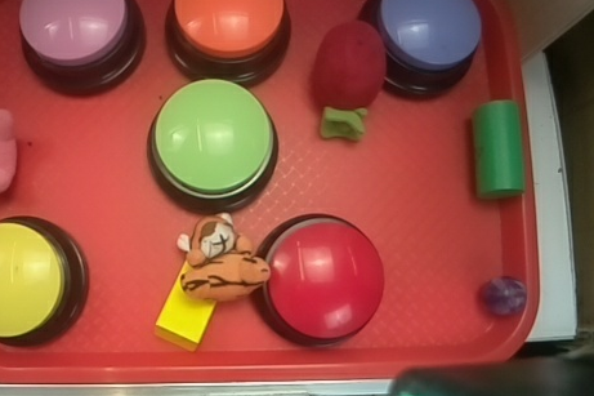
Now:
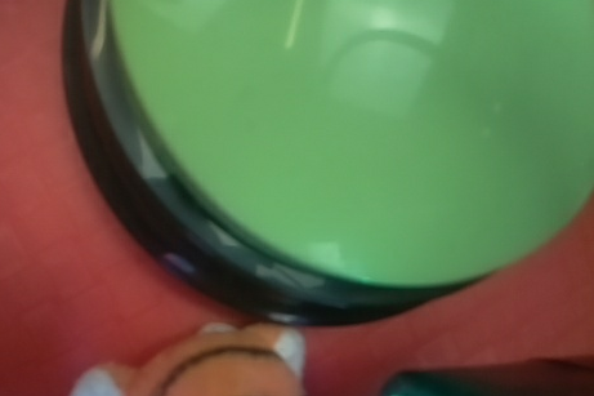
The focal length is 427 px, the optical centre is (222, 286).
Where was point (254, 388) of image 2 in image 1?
[212, 220]
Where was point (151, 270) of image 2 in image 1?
[188, 213]
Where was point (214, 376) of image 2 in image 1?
[204, 221]
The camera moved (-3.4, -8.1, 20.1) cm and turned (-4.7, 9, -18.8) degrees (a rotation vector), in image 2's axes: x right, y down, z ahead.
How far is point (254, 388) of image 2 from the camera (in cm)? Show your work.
In image 1: (212, 220)
Lens distortion: small
With the camera's turn undone = (212, 220) rotated by (4.7, -9, 18.8) degrees = (173, 172)
Parallax in y = 172 − 388 = -216 px
Pixels from centre = 172 − 286 = -114 px
Depth = (focal length × move down − pixels from centre × move ahead) / parallax = (427 × (-8.1) − (-114) × 20.1) / (-216) = (-3458.7 − (-2291.4)) / (-216) = -1167.3 / (-216) = 5.4 cm
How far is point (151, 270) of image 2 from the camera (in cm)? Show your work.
In image 1: (188, 213)
Lens distortion: small
With the camera's turn undone = (188, 213) rotated by (4.7, -9, 18.8) degrees = (152, 156)
Parallax in y = 156 − 270 = -114 px
Pixels from centre = 156 − 286 = -130 px
Depth = (focal length × move down − pixels from centre × move ahead) / parallax = (427 × (-8.1) − (-130) × 20.1) / (-114) = (-3458.7 − (-2613)) / (-114) = -845.7 / (-114) = 7.4 cm
